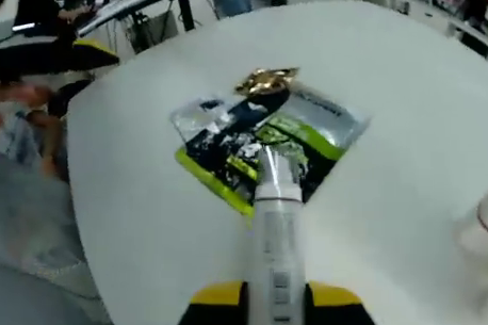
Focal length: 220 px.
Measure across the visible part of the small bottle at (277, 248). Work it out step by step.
True span ≈ 2.4 cm
Opposite edges: (253, 248), (301, 248)
Span in the image = 301 − 253 = 48 px
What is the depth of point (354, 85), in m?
0.242
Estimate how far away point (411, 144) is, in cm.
18.8
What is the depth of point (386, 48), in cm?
33.1
